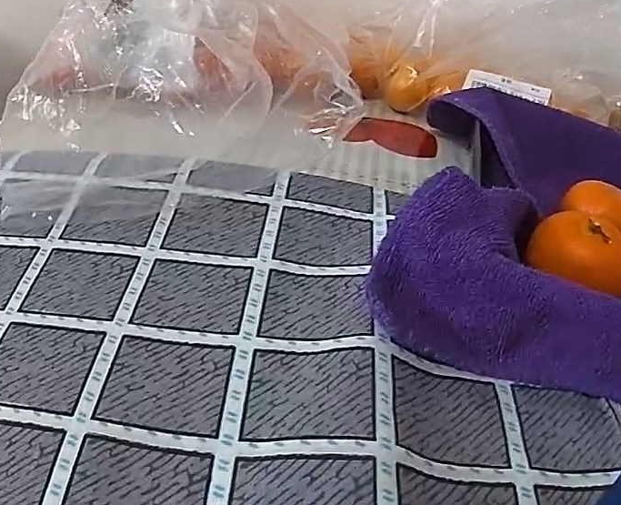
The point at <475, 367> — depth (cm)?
That's 17.1 centimeters.
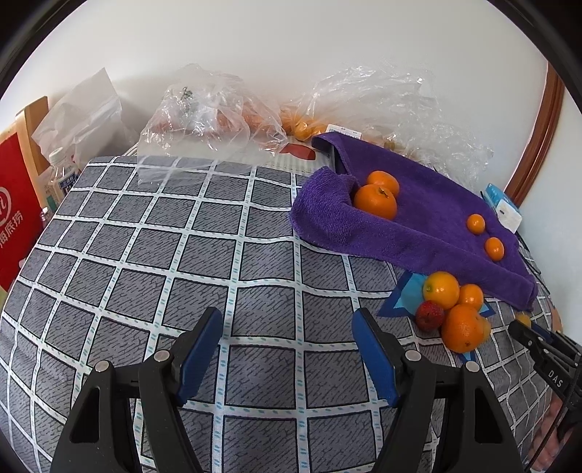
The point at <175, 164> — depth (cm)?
That's 20.0 centimeters.
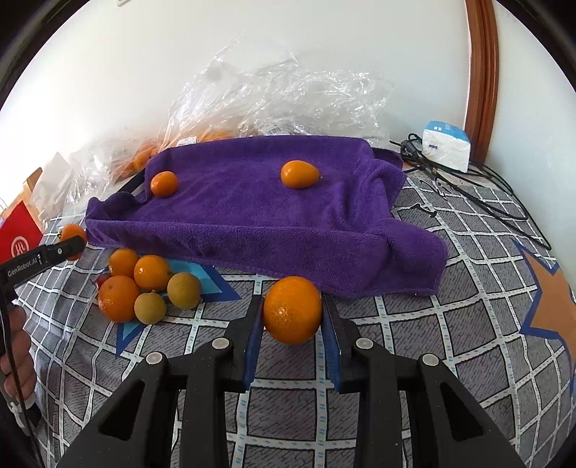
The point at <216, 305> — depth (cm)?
That's 15.0 centimeters.
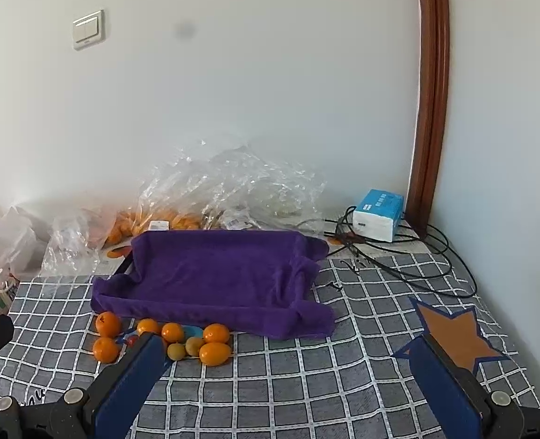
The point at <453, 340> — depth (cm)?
That's 32.8 centimeters.
